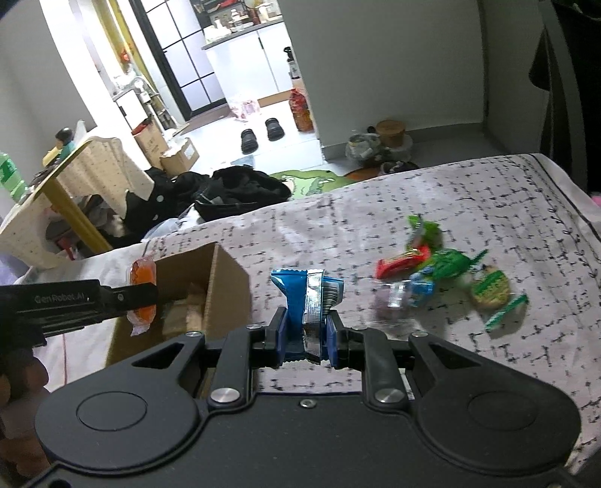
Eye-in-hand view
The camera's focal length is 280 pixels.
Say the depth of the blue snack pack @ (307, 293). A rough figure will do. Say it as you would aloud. Five inches.
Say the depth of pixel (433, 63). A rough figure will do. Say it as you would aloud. Forty inches.
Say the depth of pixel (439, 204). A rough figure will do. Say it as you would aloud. Fifteen inches.
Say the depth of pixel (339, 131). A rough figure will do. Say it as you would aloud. Fifty-two inches.
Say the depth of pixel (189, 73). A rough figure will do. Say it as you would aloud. Ninety-four inches.
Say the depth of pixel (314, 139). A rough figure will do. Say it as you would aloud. Sixty-three inches.
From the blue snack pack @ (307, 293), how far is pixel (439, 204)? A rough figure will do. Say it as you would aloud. Thirteen inches.
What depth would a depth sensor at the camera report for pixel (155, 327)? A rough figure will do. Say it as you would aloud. Fourteen inches.
